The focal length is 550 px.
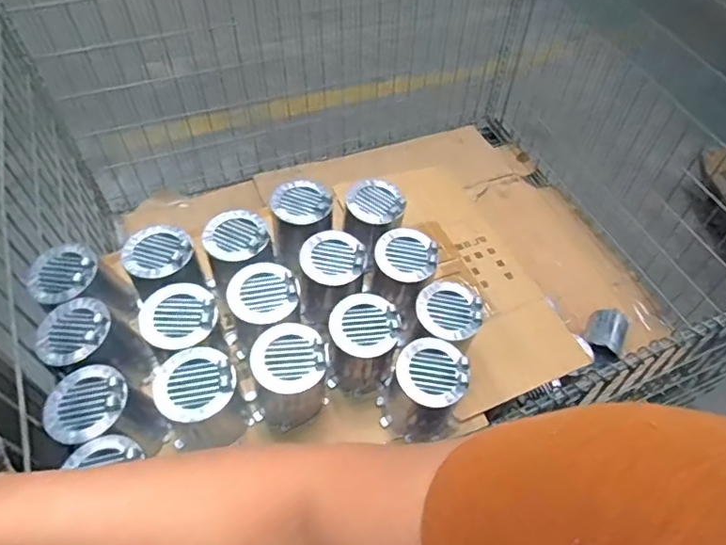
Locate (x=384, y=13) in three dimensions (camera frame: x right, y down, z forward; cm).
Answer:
(5.6, -63.8, 134.2)

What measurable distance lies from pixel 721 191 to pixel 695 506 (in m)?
1.729

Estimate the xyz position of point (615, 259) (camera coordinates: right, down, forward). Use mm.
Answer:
(638, -33, 1333)

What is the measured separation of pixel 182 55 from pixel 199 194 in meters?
0.380

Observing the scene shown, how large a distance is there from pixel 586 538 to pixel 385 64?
1.446 m

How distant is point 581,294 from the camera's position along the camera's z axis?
1298mm

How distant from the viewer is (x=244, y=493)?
0.329 metres

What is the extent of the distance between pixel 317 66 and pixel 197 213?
491 millimetres

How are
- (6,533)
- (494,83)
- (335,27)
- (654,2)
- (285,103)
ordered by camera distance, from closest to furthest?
(6,533) → (654,2) → (335,27) → (285,103) → (494,83)

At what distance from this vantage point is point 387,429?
2.333 feet

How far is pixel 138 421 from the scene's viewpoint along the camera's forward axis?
2.296 feet

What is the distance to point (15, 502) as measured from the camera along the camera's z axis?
334 millimetres

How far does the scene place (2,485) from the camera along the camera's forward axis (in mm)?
339

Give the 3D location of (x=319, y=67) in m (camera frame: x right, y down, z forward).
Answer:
(-0.106, -0.516, 1.385)

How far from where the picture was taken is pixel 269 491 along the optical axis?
323mm

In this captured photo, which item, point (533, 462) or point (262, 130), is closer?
point (533, 462)

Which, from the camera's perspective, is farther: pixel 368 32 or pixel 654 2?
pixel 368 32

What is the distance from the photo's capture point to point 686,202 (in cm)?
159.1

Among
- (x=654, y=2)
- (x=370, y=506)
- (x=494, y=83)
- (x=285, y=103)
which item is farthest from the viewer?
(x=494, y=83)

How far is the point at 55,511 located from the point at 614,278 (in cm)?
128.0

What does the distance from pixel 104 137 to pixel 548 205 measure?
110.3 cm

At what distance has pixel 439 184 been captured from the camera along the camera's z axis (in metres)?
0.974

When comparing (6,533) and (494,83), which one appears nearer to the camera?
(6,533)
